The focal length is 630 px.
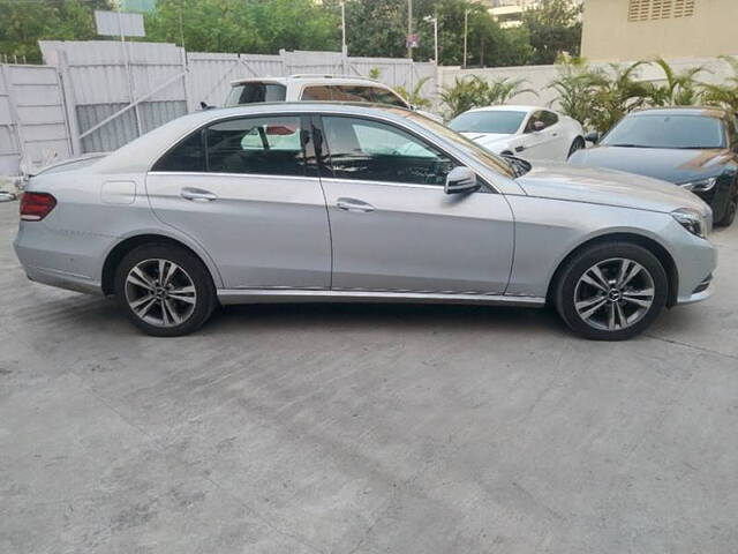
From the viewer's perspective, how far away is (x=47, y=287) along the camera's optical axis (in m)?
5.82

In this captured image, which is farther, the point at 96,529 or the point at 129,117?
the point at 129,117

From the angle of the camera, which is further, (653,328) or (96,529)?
(653,328)

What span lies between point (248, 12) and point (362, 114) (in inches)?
1248

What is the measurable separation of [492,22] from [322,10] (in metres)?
18.2

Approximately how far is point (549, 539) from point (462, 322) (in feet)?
7.72

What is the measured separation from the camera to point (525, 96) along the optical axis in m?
22.0

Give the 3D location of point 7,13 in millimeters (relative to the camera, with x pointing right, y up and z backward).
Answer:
(-20154, 14690, -35031)

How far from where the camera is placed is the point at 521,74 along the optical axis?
21594 millimetres

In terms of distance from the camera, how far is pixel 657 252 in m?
4.28

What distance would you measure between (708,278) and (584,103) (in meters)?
12.2

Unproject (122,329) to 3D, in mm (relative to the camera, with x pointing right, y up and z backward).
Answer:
(-1882, -401, -4805)

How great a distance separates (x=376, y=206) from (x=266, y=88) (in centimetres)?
595

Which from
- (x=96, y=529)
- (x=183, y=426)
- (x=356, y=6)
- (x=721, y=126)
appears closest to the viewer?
(x=96, y=529)

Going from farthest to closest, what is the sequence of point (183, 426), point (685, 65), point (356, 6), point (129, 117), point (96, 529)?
point (356, 6), point (685, 65), point (129, 117), point (183, 426), point (96, 529)

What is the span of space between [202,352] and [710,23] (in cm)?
2440

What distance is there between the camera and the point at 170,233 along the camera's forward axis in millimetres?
4352

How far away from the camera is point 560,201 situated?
4.22 meters

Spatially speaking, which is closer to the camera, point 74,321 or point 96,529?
point 96,529

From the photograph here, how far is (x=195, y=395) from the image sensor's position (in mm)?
3740

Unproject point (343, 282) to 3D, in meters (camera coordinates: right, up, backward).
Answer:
(-0.18, -0.04, -4.42)

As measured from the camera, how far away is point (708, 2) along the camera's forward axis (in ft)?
73.4

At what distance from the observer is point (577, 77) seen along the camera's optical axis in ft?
50.8
